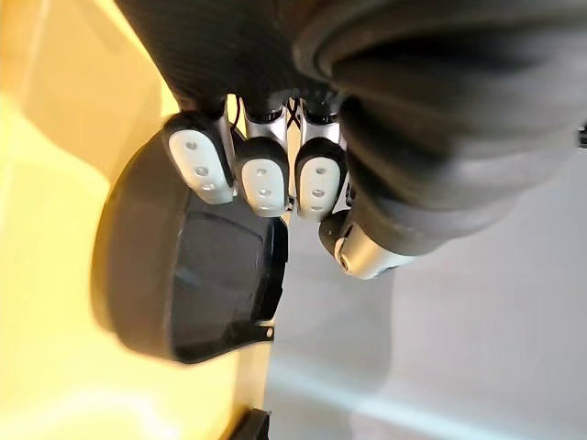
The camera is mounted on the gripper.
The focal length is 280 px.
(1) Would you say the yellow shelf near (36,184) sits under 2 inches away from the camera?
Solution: No
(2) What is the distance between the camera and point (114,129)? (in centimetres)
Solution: 13.5 centimetres
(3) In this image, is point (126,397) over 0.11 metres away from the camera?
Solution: Yes
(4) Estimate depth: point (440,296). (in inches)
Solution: 30.0 inches
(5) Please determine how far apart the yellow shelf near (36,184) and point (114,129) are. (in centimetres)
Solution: 4.5 centimetres
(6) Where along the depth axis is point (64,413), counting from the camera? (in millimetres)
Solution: 129 millimetres
